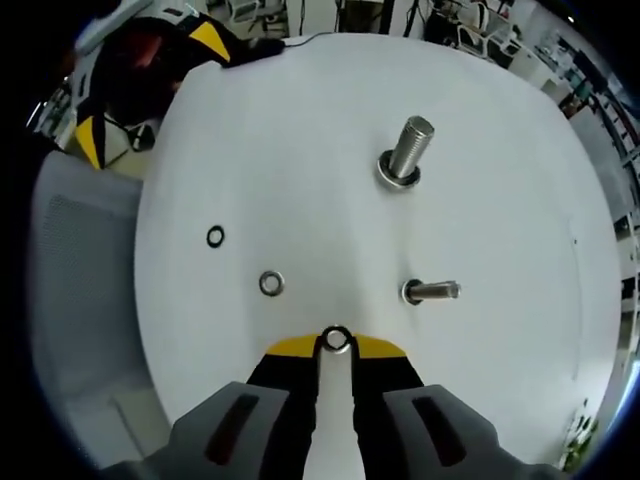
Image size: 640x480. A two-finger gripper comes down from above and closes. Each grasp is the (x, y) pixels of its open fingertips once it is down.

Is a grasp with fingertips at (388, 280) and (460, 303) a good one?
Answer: Yes

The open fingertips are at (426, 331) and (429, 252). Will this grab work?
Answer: Yes

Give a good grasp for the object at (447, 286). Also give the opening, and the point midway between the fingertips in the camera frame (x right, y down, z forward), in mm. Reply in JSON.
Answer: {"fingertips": [[416, 318], [437, 265]], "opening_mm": 36, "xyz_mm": [61, 28, 117]}

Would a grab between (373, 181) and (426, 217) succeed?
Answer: No

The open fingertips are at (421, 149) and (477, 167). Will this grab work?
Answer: No

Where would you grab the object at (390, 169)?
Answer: [[380, 143], [432, 165]]

